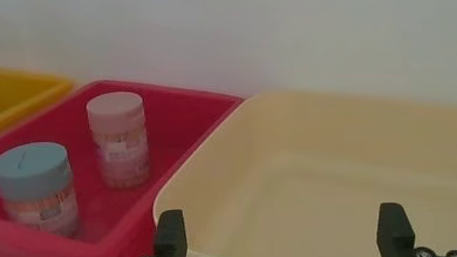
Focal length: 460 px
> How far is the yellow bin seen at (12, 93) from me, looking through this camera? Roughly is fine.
53 cm.
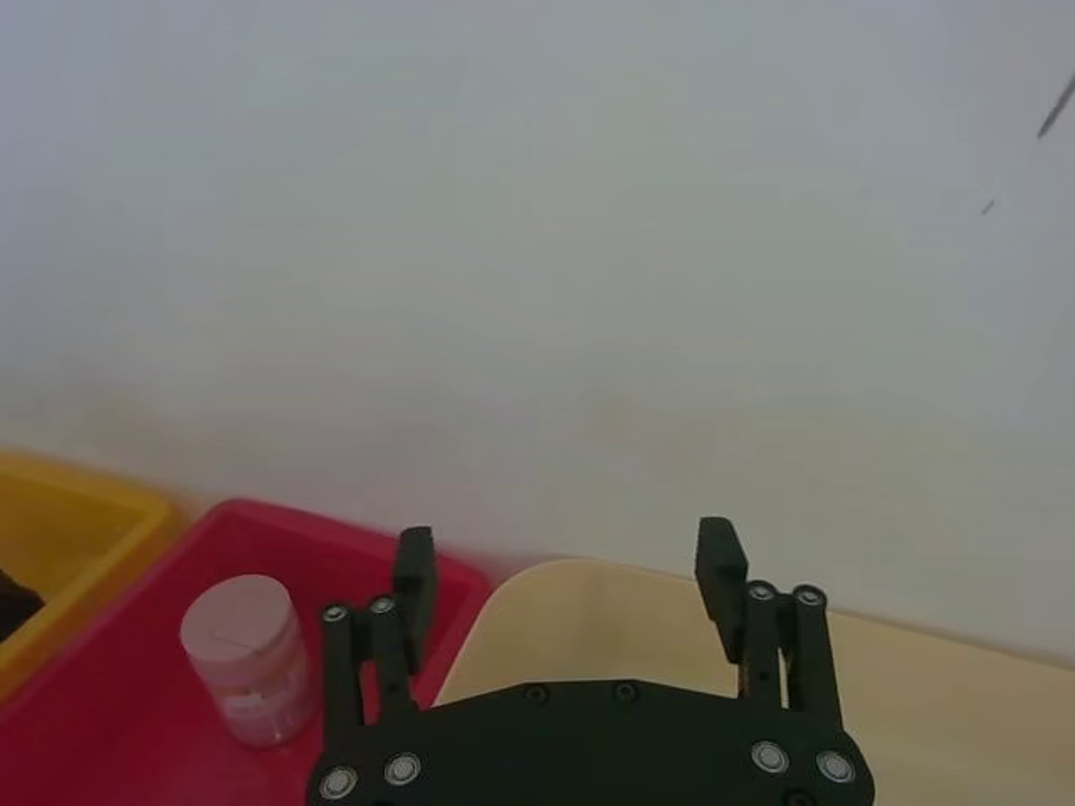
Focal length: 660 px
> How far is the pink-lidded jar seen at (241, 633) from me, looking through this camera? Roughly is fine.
31 cm.
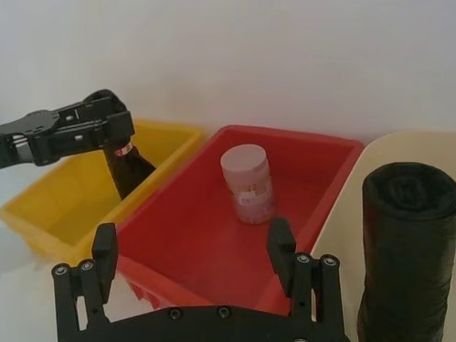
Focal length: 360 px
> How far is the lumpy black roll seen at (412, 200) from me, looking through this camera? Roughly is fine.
18 cm.
